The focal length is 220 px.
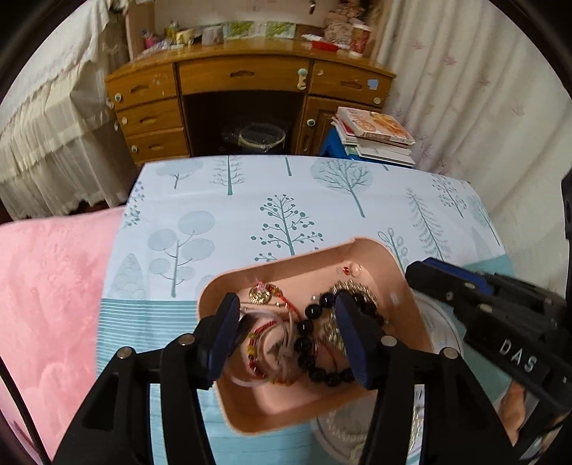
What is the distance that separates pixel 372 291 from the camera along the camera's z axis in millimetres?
213

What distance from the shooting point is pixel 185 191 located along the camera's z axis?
260 millimetres

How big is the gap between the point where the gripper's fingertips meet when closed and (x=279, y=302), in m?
0.073

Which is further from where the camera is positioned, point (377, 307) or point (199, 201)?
point (199, 201)

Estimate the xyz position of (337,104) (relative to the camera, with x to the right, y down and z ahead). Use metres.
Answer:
(0.211, -0.553, 0.741)

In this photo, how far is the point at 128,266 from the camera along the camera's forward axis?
0.202 metres

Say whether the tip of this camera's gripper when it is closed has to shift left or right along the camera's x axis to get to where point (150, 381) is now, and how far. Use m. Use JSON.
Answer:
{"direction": "left", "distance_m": 0.053}

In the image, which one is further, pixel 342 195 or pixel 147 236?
pixel 342 195

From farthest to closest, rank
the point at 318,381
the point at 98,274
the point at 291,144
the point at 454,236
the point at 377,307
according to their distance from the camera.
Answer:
the point at 291,144 > the point at 98,274 > the point at 454,236 > the point at 377,307 > the point at 318,381

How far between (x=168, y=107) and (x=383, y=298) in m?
0.952

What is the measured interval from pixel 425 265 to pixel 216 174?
0.873 feet

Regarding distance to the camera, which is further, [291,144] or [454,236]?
[291,144]

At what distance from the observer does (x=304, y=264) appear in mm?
198

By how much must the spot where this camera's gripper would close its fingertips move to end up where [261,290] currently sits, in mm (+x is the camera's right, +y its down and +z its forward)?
(-22, 10, 70)

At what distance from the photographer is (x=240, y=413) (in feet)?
0.456

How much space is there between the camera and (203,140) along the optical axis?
97.3 centimetres

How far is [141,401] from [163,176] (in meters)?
0.296

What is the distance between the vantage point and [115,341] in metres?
0.159

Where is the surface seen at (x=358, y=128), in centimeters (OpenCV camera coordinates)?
(22.3, -34.5, 57.3)

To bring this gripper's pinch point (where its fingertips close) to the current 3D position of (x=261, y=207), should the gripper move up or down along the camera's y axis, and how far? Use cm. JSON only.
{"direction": "up", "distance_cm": 7.6}

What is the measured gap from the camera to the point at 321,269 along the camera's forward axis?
0.726ft

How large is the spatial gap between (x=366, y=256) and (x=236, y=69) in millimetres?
779

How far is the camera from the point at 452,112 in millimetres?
434

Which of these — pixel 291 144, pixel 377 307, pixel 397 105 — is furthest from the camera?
pixel 291 144

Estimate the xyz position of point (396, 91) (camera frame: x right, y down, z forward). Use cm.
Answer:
(46.4, -62.9, 66.4)

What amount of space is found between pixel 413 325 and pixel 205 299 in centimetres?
18.1

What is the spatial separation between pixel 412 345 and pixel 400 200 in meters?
0.212
